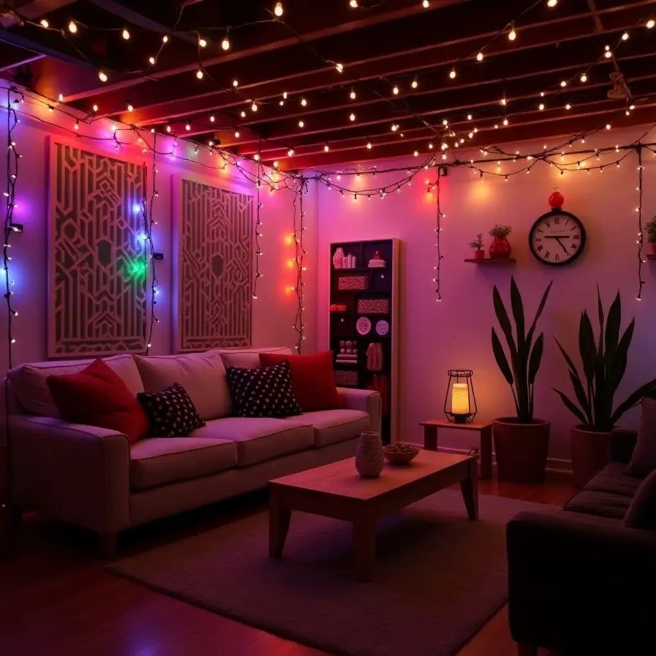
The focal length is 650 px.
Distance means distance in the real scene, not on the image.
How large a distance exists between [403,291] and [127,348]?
2.53 metres

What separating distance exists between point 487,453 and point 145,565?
274 centimetres

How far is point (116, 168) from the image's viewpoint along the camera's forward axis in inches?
171

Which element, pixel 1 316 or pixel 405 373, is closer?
pixel 1 316

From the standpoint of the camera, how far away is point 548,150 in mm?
5105

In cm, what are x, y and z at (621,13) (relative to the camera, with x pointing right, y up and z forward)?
(141, 151, 309)

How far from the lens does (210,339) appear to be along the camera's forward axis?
5098 millimetres

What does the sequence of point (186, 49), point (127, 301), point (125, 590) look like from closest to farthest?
point (125, 590), point (186, 49), point (127, 301)

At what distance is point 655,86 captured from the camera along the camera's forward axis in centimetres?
403

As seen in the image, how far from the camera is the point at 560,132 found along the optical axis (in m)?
4.83

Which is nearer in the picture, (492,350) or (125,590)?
(125,590)

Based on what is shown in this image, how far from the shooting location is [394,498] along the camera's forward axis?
2.99 metres

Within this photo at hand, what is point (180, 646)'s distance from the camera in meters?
2.26

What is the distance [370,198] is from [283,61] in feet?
8.03

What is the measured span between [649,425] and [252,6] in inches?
112

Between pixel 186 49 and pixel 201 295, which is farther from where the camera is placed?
pixel 201 295

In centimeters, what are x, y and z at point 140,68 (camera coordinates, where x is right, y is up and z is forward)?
(-104, 144, 360)

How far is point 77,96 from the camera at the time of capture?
3924mm

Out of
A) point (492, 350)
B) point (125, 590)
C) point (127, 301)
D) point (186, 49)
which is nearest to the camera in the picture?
point (125, 590)

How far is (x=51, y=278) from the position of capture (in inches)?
154

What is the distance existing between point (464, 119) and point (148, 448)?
3132 mm

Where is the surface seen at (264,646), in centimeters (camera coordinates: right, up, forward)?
(-22, -112, 227)

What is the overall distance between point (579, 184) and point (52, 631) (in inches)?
178
